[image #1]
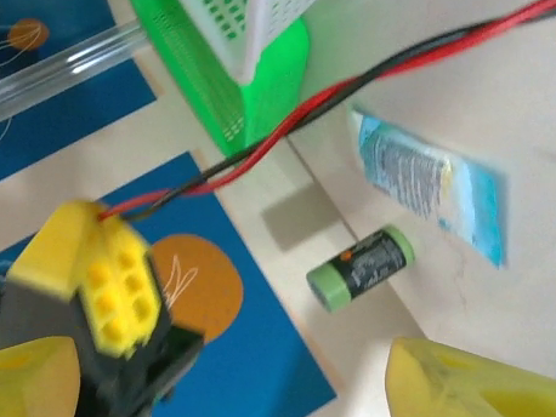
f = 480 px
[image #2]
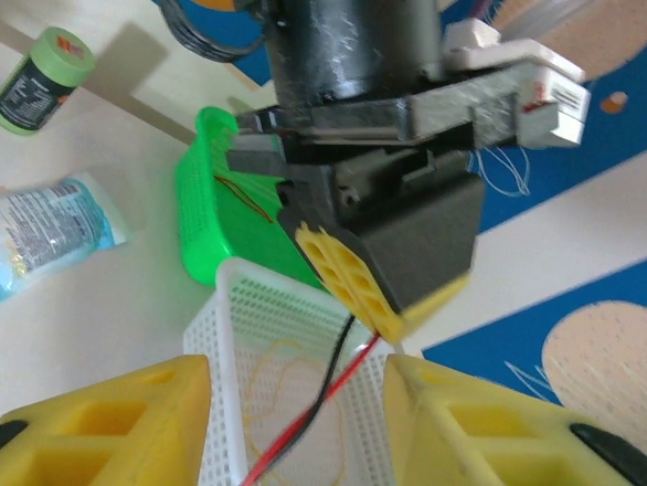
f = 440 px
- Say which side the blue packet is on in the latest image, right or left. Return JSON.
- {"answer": "left"}
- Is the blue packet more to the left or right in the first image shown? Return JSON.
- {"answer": "right"}
